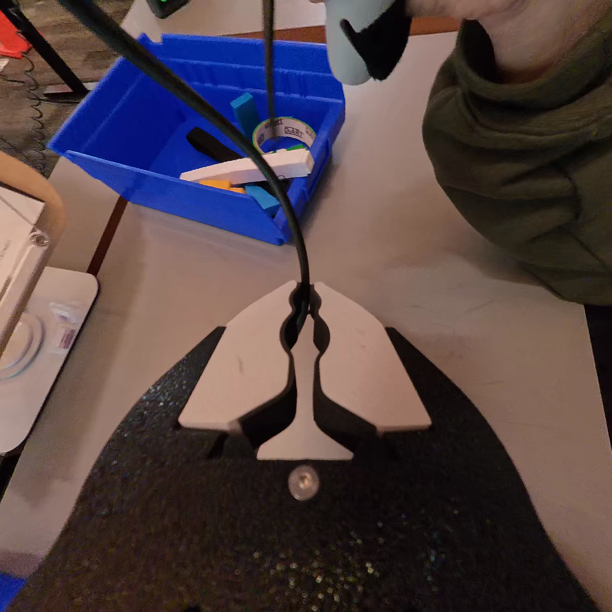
In this image, the depth of the counter near x=430, y=298 is roughly 28.1 centimetres.
Point x=237, y=85 is at a depth of 36.0 centimetres.
From the viewpoint of this photo, point x=557, y=440 is 22.4 centimetres away.
